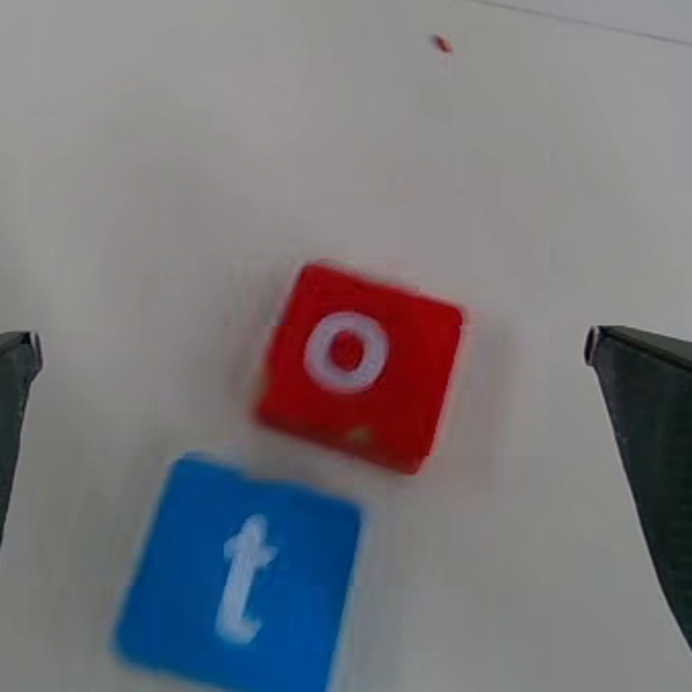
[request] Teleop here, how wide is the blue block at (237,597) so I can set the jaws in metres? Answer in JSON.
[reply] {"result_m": 0.033}
